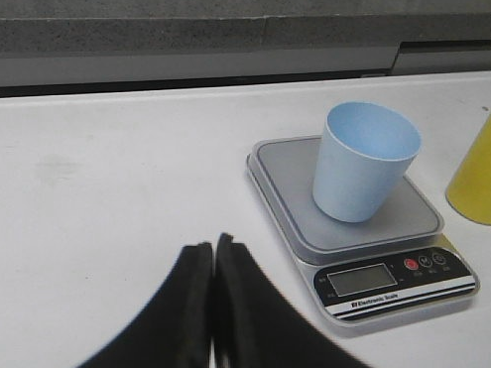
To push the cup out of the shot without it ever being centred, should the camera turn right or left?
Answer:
left
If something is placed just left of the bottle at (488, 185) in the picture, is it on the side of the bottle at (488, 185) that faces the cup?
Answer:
yes
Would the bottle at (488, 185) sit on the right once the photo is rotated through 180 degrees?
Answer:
no
